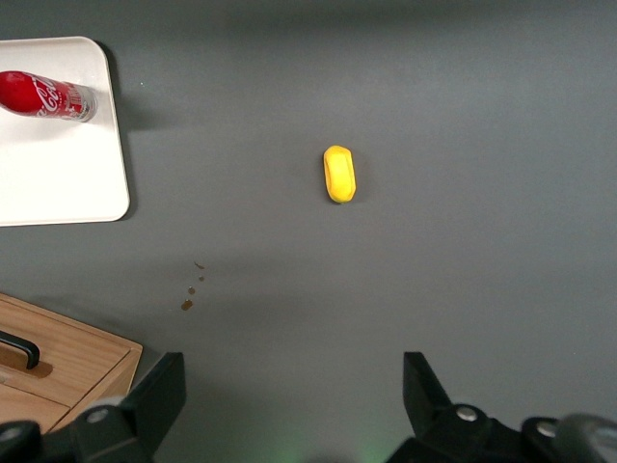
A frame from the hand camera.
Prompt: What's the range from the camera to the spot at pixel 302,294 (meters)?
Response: ~0.614 meters

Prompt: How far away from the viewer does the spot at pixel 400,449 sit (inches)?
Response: ~3.0 inches

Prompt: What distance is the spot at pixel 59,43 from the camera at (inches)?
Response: ~20.9 inches

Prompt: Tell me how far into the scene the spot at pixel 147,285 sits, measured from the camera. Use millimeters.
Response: ~614 millimeters

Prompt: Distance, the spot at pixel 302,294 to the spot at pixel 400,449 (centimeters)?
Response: ~54.2 centimeters

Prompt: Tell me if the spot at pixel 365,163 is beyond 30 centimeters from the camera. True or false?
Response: true

